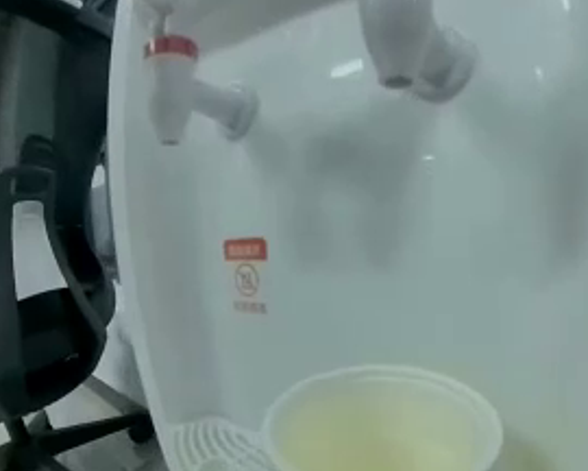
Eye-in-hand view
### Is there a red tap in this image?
yes

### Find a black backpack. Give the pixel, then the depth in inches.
I don't see any black backpack in this image.

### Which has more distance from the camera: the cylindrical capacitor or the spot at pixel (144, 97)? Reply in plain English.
The camera can't see the cylindrical capacitor from here.

